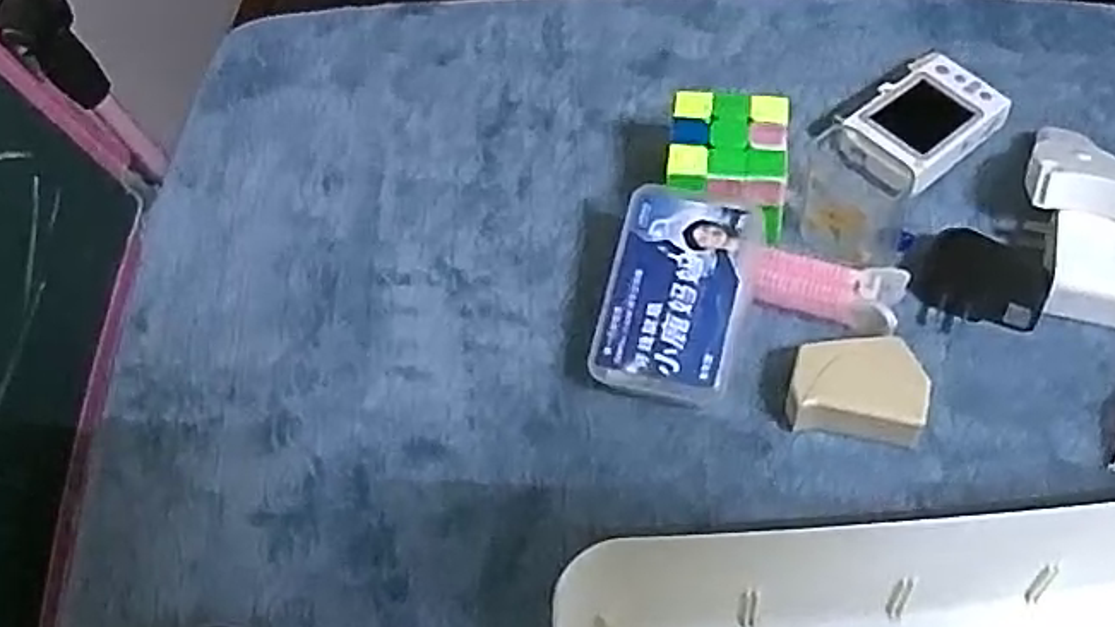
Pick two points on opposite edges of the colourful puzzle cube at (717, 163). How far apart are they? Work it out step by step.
Physical span ≈ 5.3 cm
Opposite edges: (669, 160), (788, 168)
Apparent span = √((788 − 669)² + (168 − 160)²) = 119 px
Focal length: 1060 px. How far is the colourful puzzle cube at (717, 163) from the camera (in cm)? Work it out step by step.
Distance from the camera = focal length × physical span ÷ apparent span = 1060 × 5.3 ÷ 119 = 47.2 cm
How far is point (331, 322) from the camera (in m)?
0.467
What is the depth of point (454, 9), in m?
0.584
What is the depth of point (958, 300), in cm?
47.0
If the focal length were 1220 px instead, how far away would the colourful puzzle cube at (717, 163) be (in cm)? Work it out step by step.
Distance from the camera = focal length × physical span ÷ apparent span = 1220 × 5.3 ÷ 119 = 54.3 cm
